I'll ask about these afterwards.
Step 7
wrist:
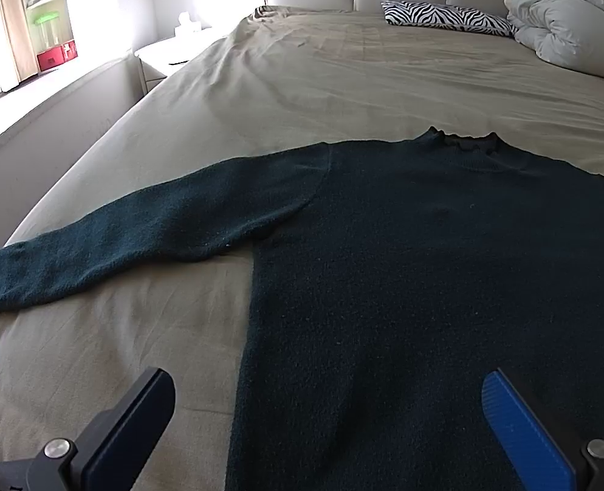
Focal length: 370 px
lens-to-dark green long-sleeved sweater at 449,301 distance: 23.4 cm
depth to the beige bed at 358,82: 60.0 cm
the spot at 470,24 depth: 118.2 cm
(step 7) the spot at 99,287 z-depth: 26.6 cm
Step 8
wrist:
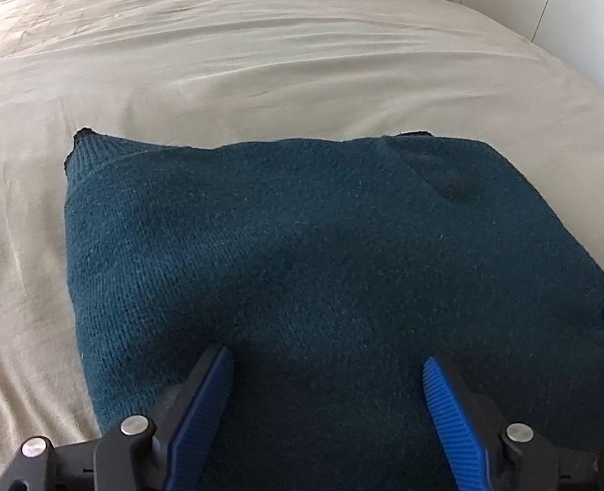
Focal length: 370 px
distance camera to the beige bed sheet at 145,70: 29.3 cm
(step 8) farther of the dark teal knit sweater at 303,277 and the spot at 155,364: the dark teal knit sweater at 303,277
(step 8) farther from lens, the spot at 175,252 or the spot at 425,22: the spot at 425,22
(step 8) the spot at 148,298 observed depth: 11.0 cm
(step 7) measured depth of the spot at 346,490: 15.4 cm
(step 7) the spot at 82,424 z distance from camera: 18.2 cm
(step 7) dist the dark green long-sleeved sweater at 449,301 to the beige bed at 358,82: 48.9 cm
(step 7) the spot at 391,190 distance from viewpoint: 32.5 cm
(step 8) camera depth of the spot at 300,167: 16.4 cm
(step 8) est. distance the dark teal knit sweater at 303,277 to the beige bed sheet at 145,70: 28.3 cm
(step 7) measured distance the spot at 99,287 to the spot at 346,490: 23.3 cm
